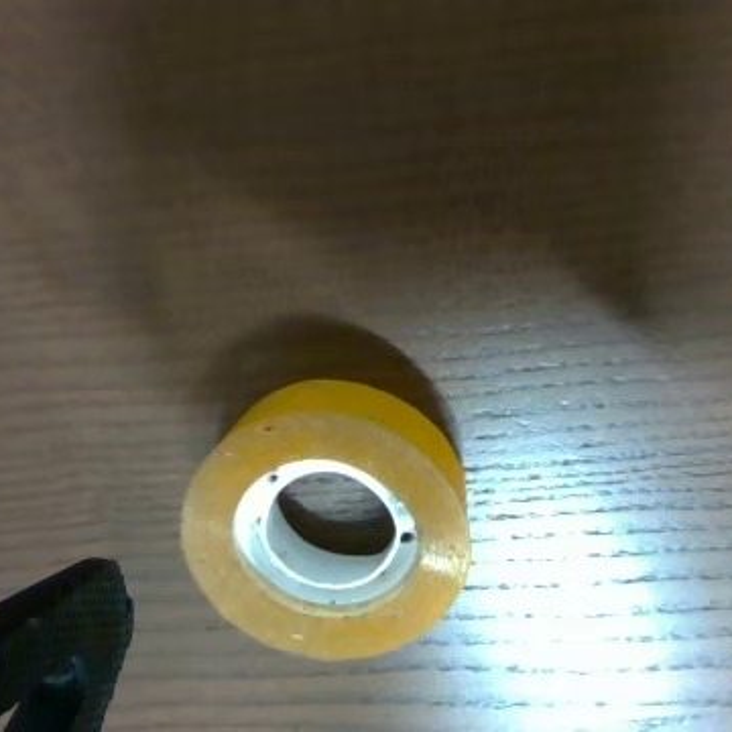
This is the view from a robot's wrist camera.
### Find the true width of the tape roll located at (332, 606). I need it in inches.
2 inches

